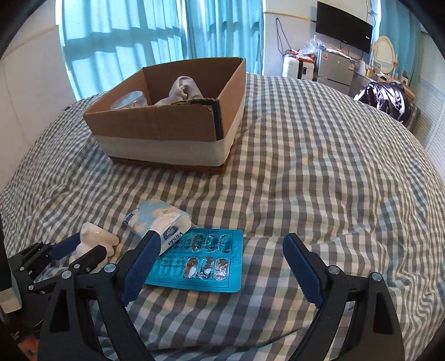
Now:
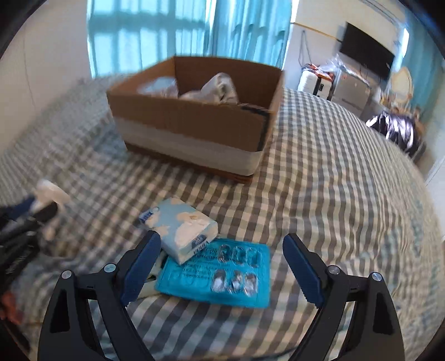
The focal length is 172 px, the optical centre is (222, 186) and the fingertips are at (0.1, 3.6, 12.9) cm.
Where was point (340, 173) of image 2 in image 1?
[320, 148]
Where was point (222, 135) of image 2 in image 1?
[181, 132]
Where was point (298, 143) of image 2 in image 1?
[272, 126]
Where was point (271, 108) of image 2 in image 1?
[218, 96]
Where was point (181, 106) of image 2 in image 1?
[145, 114]
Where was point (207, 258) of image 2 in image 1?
[181, 248]
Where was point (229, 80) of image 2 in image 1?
[190, 80]
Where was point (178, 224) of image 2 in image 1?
[153, 220]
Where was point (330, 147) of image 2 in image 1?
[307, 124]
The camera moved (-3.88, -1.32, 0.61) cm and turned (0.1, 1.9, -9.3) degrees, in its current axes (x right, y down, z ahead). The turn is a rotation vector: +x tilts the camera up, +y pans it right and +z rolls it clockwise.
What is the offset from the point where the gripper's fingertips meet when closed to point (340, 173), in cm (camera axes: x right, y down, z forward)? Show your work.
In image 1: (320, 148)
Lens distortion: too large to triangulate
Estimated depth ~ 22.8 cm
Right of the camera ~ 19.1 cm
Down from the camera ~ -2.1 cm
Offset = (right, down, depth) - fingertips = (19.1, -2.1, 22.8) - (0.1, 3.6, 12.9) = (19.0, -5.7, 9.9) cm
Between the fingers? no
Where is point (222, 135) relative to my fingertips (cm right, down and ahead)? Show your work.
In image 1: (181, 132)
Lens distortion: small
Corrected for the turn = (181, 132) rotated by (-0.1, -1.9, 9.3) degrees = (184, 125)
Parallax in x = 184 - 222 = -38 px
Pixels from centre = 184 - 222 = -38 px
Depth = (focal length * move right - pixels from centre * move ahead) / parallax = (172 * (-3.88) - (-38) * 0.61) / (-38) = (-667.36 - (-23.18)) / (-38) = -644.18 / (-38) = 17.0 cm
Right of the camera = (x - centre x) * depth / focal length = (222 - 222) * 17.0 / 172 = 0.0 cm
Down from the camera = (y - centre y) * depth / focal length = (135 - 186) * 17.0 / 172 = -5.0 cm
Offset = (right, down, depth) - fingertips = (0.0, -5.0, 17.0) - (0.1, 3.6, 12.9) = (-0.1, -8.6, 4.1) cm
Between the fingers? no
